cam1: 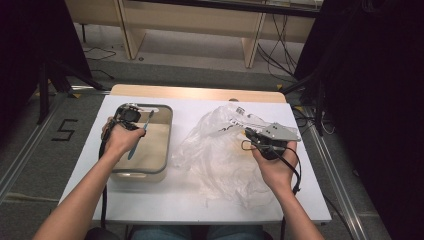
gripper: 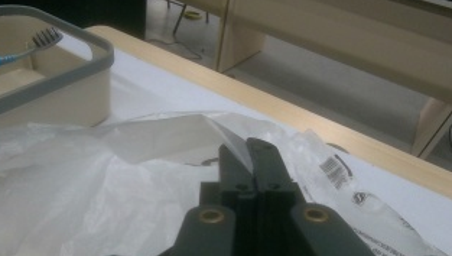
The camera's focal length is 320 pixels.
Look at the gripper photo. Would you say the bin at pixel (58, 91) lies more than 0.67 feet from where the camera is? yes
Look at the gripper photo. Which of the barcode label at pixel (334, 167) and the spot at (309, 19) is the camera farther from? the spot at (309, 19)
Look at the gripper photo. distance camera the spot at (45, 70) 1.5 feet
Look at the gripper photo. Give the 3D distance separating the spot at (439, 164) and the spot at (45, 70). 5.9 feet
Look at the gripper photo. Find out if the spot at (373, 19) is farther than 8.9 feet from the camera no
